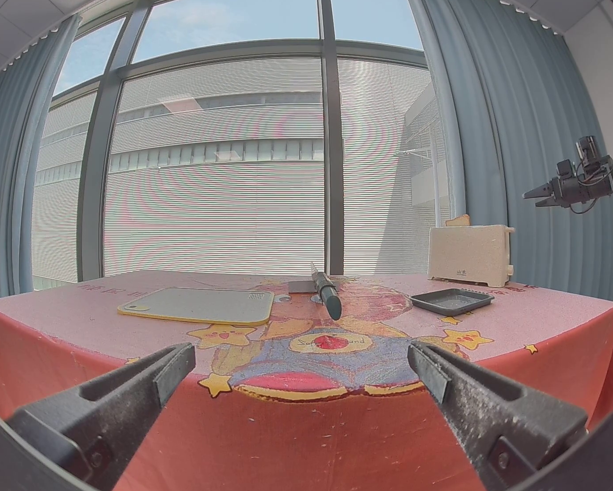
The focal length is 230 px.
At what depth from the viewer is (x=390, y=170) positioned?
106.9 cm

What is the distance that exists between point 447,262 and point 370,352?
0.503 meters

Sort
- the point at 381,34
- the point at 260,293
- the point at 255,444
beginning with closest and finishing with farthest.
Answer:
1. the point at 255,444
2. the point at 260,293
3. the point at 381,34

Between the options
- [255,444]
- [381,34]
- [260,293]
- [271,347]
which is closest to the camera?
[255,444]

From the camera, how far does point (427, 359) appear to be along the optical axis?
0.272 ft

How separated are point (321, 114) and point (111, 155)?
4.274 feet

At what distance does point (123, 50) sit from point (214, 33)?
2.289 feet

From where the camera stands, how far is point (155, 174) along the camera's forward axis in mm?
1073

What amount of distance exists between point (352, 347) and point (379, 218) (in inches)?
35.83

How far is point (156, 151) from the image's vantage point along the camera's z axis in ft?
3.530

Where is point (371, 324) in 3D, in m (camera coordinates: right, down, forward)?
(0.092, 0.112, 0.314)

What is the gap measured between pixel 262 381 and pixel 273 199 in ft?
3.159

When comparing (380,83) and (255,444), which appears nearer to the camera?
(255,444)

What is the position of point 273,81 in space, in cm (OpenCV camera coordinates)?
(-17.1, -89.8, 107.6)

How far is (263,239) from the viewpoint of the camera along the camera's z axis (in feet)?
3.531

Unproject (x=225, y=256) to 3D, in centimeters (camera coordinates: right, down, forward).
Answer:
(-39.5, 5.7, 107.9)

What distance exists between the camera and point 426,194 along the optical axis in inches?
42.14

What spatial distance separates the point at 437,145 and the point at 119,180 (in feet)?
5.933

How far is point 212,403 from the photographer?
15.8cm

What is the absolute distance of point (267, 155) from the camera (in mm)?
1068

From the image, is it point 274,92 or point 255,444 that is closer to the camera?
point 255,444

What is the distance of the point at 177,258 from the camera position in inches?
42.49
